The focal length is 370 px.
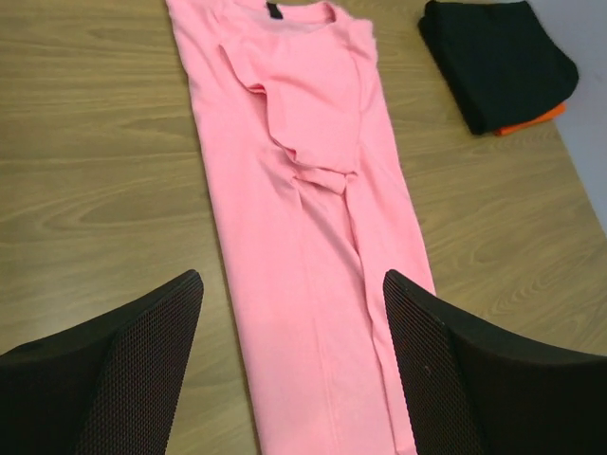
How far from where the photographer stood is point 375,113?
0.468m

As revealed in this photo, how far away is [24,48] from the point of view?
29.7 centimetres

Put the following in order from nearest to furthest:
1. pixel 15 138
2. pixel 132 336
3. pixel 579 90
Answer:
1. pixel 132 336
2. pixel 15 138
3. pixel 579 90

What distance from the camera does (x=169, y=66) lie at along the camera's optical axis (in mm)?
353

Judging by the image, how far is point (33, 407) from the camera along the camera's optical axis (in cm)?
5.9

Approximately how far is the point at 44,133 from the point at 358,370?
339 millimetres

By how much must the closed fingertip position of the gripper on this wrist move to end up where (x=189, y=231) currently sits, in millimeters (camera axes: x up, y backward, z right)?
(17, -169, -95)

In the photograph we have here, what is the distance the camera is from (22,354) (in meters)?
0.068

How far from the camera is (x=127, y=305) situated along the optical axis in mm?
104

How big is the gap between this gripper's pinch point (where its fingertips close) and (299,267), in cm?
20.9

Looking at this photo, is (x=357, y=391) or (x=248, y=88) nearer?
(x=357, y=391)

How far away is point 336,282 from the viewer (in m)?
0.373

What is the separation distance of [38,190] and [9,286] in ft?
0.239

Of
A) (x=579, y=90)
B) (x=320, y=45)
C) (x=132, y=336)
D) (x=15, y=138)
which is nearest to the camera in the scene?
(x=132, y=336)

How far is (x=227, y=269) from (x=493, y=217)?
398 millimetres

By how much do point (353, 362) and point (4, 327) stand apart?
0.278 m

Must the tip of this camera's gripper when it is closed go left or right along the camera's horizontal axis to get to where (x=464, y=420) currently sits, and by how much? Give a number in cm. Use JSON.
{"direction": "right", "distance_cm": 3.8}

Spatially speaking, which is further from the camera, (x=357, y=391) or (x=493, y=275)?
(x=493, y=275)

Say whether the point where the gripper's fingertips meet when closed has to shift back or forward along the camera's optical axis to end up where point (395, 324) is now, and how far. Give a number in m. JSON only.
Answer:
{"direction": "back", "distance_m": 0.021}

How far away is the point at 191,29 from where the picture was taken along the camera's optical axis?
37.0 cm

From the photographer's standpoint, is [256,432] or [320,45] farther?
[320,45]

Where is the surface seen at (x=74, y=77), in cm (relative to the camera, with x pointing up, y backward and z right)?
(13.1, -30.9, -19.5)

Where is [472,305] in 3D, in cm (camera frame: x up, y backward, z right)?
(-9.1, -45.9, 20.7)

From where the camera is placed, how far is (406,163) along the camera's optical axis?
472 mm

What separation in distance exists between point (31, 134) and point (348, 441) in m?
0.367

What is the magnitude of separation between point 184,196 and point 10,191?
12.3 cm

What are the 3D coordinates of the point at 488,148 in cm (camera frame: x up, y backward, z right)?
(13.1, -57.1, 28.3)
